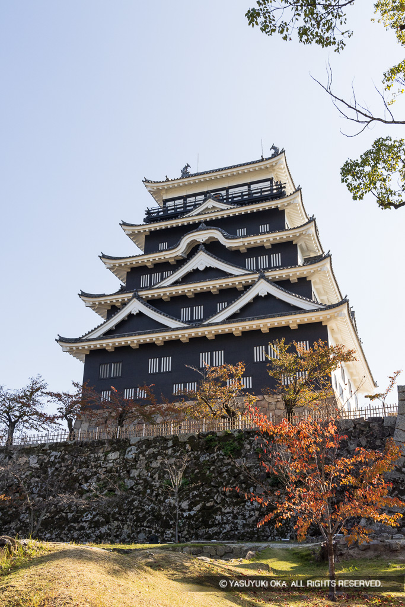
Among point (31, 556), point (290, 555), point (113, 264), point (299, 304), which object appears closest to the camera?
point (31, 556)

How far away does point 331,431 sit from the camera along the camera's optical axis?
12.3 meters

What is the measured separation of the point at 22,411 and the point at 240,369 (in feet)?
35.6

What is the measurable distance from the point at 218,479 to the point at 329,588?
30.2ft

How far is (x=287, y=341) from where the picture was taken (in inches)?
1103

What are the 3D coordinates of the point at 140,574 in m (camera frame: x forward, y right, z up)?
(10.02, -1.15, -5.06)

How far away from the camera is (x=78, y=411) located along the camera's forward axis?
26.6 m

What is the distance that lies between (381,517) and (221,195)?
2948cm

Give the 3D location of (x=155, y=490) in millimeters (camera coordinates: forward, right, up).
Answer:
(20266, -1769, -7065)

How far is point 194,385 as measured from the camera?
28.6 m

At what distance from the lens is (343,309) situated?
26719 mm

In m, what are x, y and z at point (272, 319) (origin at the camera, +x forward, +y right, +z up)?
(27.70, 3.61, -0.81)

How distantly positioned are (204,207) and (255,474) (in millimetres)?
21827

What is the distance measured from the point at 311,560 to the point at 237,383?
34.7ft

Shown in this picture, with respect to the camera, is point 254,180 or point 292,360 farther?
point 254,180

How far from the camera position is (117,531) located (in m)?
19.5

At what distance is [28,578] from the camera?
8.77 metres

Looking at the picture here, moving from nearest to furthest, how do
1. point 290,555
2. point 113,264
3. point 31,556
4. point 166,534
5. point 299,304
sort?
point 31,556
point 290,555
point 166,534
point 299,304
point 113,264

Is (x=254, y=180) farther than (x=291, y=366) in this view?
Yes

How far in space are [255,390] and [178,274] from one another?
32.1 feet

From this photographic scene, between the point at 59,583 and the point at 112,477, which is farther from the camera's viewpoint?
the point at 112,477

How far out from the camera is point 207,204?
36.8m

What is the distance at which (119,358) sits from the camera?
31.1 meters
